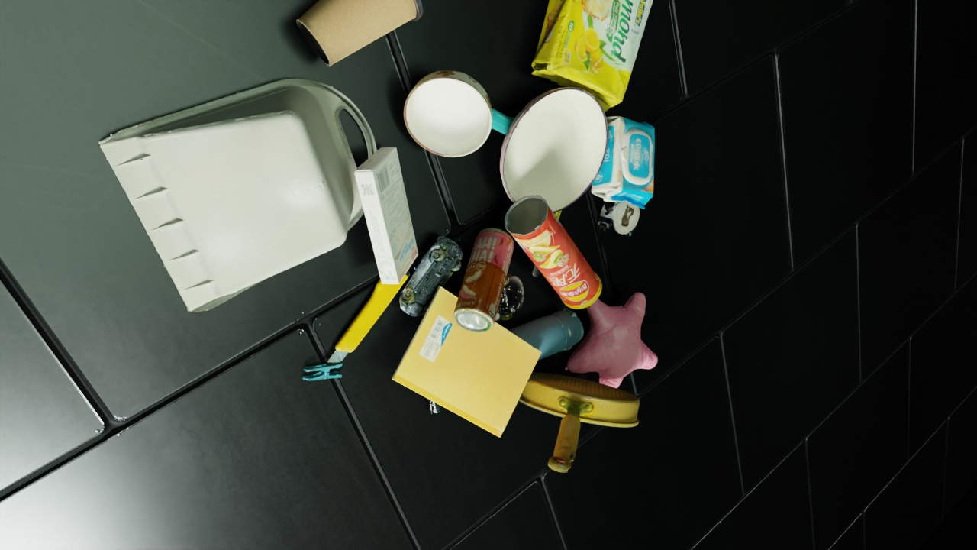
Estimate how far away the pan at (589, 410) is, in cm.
103.2
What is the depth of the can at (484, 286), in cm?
98.6
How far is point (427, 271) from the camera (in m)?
0.963
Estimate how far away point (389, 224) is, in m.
0.882
